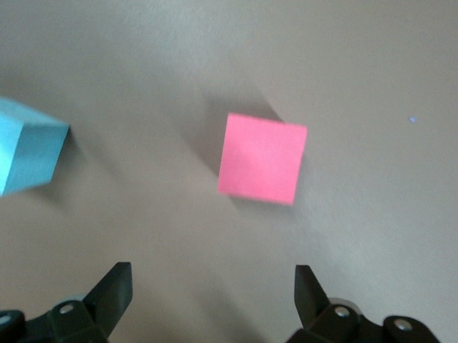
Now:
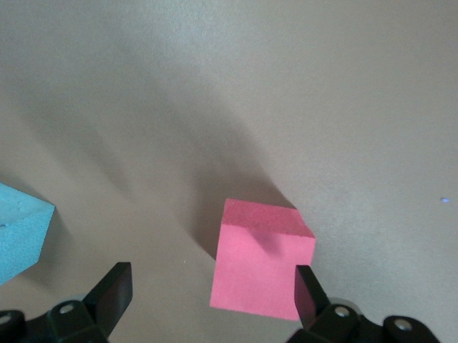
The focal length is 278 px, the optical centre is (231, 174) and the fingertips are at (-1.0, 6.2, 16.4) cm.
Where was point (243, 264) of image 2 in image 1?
[247, 153]
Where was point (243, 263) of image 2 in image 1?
[247, 152]
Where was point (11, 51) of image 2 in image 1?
out of view
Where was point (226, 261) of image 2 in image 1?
[232, 150]
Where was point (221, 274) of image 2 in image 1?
[227, 161]
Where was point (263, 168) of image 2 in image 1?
[259, 87]
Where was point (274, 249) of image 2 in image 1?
[273, 139]
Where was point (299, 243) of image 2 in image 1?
[294, 133]
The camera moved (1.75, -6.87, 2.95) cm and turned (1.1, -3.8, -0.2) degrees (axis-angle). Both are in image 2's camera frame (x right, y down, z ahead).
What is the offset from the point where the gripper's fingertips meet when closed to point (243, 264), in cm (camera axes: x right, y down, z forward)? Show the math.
Same point in image 1: (247, 153)
Lens distortion: small
Corrected for the turn = (247, 153) rotated by (-1.1, 3.8, 0.2) degrees = (266, 158)
Shift in y = 158 - 264 = -106 px
Pixels from centre = 158 - 174 = -16 px
Depth = (focal length · move down - pixels from centre · move ahead) / shift = (278 · (-6.87) - (-16) · 2.95) / (-106) = (-1909.86 - (-47.2)) / (-106) = -1862.66 / (-106) = 17.6 cm
Right of the camera = (x - centre x) · depth / focal length = (243 - 231) · 17.6 / 278 = 0.8 cm
Down from the camera = (y - centre y) · depth / focal length = (264 - 174) · 17.6 / 278 = 5.7 cm
From the fingertips = (right, down, depth) - fingertips = (0.8, 5.7, 17.6) - (-1.0, 6.2, 16.4) = (1.8, -0.5, 1.2) cm
Is that point where the fingertips would close? maybe
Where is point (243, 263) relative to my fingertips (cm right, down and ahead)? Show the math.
Same point in image 1: (247, 152)
Lens distortion: small
Corrected for the turn = (247, 152) rotated by (-1.1, 3.8, 0.2) degrees = (266, 157)
Shift in y = 157 - 263 = -106 px
Pixels from centre = 157 - 174 = -17 px
Depth = (focal length · move down - pixels from centre · move ahead) / shift = (278 · (-6.87) - (-17) · 2.95) / (-106) = (-1909.86 - (-50.15)) / (-106) = -1859.71 / (-106) = 17.5 cm
Right of the camera = (x - centre x) · depth / focal length = (243 - 231) · 17.5 / 278 = 0.8 cm
Down from the camera = (y - centre y) · depth / focal length = (263 - 174) · 17.5 / 278 = 5.6 cm
From the fingertips = (right, down, depth) - fingertips = (0.8, 5.6, 17.5) - (-1.0, 6.2, 16.4) = (1.8, -0.6, 1.1) cm
Is that point where the fingertips would close? maybe
